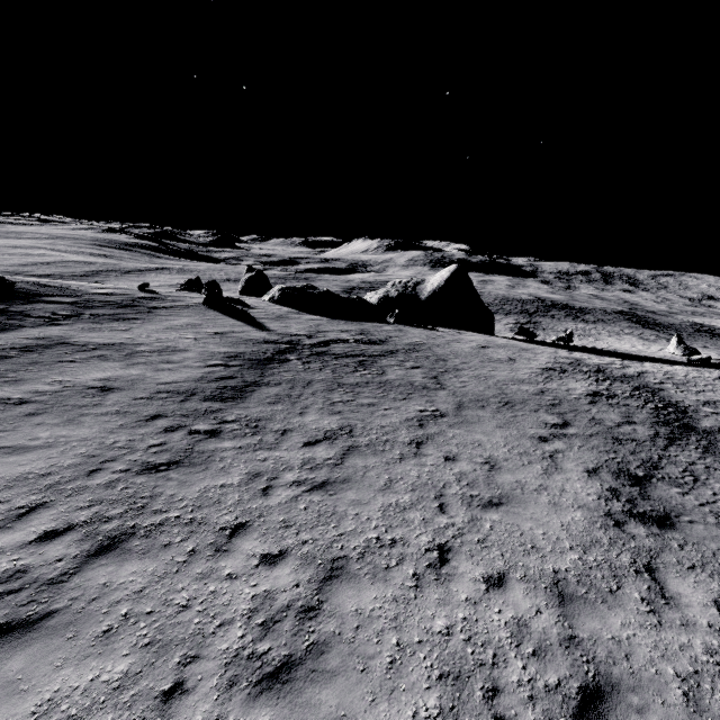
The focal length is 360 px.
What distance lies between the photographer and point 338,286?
78438mm

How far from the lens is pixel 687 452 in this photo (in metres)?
12.2

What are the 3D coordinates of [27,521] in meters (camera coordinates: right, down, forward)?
(-6.42, 3.12, 6.95)

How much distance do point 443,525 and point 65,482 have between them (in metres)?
8.49

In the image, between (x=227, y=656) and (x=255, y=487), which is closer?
(x=227, y=656)

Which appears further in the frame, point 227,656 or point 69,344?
point 69,344

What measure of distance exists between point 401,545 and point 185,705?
4111 mm

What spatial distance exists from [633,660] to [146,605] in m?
7.48

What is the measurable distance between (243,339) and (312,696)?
55.6 feet

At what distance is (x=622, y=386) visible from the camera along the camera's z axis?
61.2 ft

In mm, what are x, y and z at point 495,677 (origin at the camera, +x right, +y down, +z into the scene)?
(1899, 4452, 5043)

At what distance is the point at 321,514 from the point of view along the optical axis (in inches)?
309

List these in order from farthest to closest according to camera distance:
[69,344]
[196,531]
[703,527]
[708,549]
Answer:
1. [69,344]
2. [703,527]
3. [708,549]
4. [196,531]

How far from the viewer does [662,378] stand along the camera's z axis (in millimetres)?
20891

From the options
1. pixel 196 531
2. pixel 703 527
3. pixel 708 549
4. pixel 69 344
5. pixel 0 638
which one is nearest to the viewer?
pixel 0 638

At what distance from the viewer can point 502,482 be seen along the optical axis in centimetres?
960

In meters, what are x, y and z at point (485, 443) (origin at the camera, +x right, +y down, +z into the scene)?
(4.02, 2.69, 11.54)

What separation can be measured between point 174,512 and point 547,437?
1142cm

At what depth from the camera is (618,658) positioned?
5.45 m

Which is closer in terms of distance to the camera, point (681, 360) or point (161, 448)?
point (161, 448)

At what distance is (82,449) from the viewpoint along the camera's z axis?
9297 mm

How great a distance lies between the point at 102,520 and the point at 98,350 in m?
11.5

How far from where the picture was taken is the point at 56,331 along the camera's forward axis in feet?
57.4
